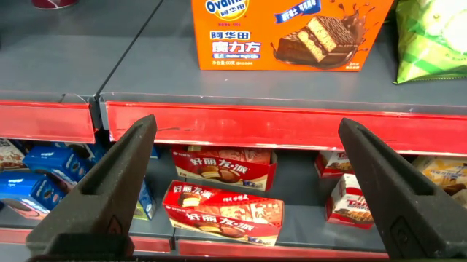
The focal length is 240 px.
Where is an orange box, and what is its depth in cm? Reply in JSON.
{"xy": [271, 35], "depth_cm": 23.6}
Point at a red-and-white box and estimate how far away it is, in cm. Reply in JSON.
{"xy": [238, 217], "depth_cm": 47.5}
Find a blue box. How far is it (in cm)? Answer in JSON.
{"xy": [31, 195], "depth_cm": 48.4}
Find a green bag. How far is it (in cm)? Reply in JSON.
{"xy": [432, 19], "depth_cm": 23.3}
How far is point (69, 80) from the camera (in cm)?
25.5
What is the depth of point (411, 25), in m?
0.25
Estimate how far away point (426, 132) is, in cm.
23.1
